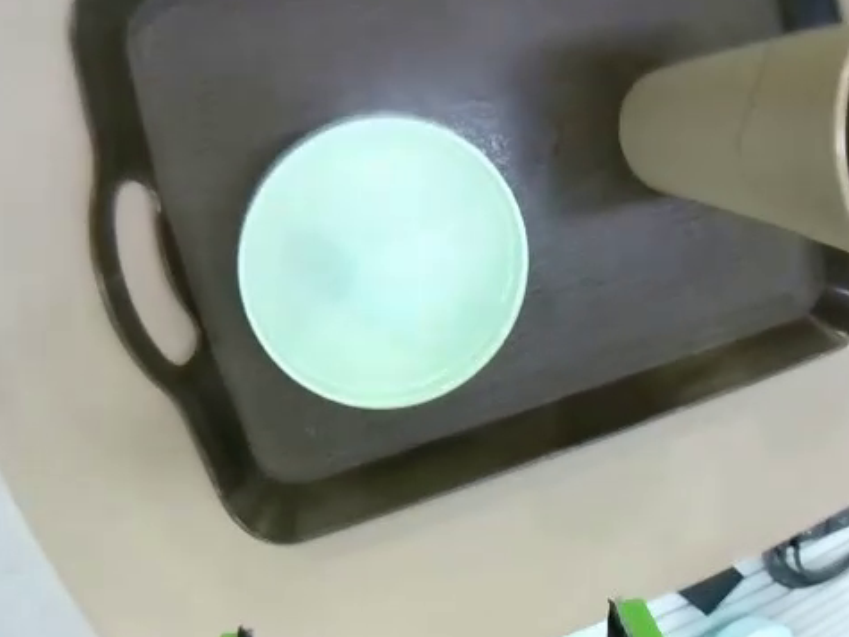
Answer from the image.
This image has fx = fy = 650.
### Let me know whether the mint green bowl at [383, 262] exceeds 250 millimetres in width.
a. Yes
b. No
b

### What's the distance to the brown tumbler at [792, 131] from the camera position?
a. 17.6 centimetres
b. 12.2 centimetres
a

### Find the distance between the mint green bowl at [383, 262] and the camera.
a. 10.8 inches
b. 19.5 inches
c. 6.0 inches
a

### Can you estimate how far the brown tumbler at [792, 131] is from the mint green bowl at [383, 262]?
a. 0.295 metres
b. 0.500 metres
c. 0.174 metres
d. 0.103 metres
c

